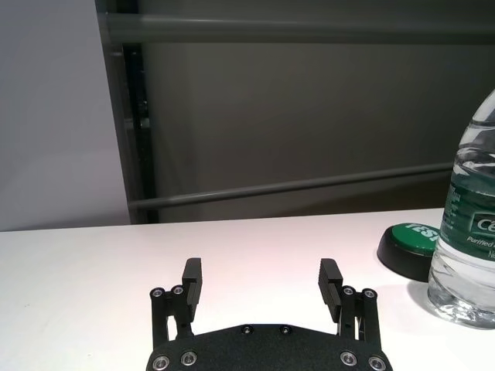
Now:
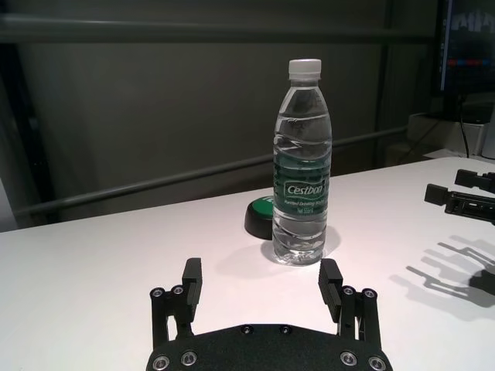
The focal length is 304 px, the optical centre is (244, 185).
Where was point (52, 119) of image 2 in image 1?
[163, 119]
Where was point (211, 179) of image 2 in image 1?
[307, 192]
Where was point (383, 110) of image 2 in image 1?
out of view
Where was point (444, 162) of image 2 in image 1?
out of view
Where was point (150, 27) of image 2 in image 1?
[274, 26]
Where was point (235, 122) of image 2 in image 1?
[340, 133]
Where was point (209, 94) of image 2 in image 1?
[316, 101]
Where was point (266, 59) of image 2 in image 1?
[383, 65]
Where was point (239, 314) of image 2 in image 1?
out of view
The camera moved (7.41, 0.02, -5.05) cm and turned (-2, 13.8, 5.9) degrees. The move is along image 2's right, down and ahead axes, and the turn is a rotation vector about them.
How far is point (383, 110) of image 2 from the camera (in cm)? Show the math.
In image 1: out of view, so can't triangulate
Depth by eye ≈ 119.6 cm
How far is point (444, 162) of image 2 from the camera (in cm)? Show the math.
In image 1: out of view, so can't triangulate
Depth by eye ≈ 67.9 cm
